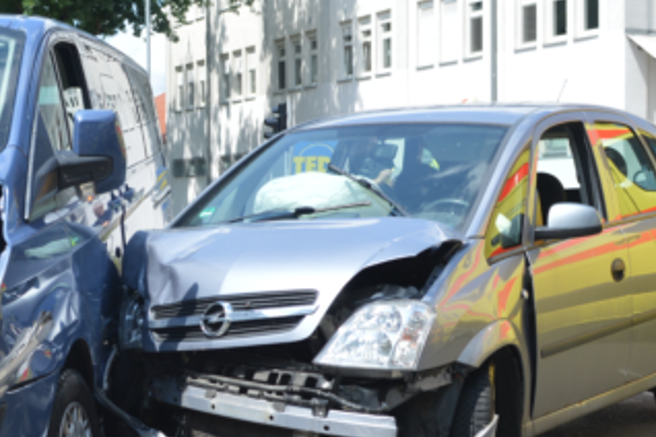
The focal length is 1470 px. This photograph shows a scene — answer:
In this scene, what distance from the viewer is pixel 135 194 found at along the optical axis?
24.8 feet

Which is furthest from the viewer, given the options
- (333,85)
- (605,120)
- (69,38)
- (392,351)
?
(333,85)

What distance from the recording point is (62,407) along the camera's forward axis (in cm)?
539

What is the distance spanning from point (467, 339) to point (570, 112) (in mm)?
2147

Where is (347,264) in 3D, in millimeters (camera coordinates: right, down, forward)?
(74, 179, 5684)

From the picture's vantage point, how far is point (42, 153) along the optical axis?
5.78 m

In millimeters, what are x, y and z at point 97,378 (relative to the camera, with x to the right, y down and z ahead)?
(-937, 653, 5924)

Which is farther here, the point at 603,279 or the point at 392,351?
the point at 603,279

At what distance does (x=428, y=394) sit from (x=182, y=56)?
56.1 meters

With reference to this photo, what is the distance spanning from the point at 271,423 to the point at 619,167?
130 inches

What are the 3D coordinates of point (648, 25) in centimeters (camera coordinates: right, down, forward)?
(716, -433, 3396)

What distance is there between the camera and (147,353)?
5918 mm

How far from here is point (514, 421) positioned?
646cm

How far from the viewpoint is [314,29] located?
49219mm

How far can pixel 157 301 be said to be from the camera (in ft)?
19.5

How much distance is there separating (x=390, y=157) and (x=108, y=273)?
59.4 inches

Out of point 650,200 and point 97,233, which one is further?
point 650,200

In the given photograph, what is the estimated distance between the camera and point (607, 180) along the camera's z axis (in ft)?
25.7

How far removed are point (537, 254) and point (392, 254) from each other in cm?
120

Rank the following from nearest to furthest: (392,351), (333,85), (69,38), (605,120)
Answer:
(392,351), (69,38), (605,120), (333,85)

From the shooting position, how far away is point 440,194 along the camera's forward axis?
6.66 meters

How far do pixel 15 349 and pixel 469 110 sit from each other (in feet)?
10.3

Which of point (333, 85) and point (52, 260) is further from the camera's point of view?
point (333, 85)
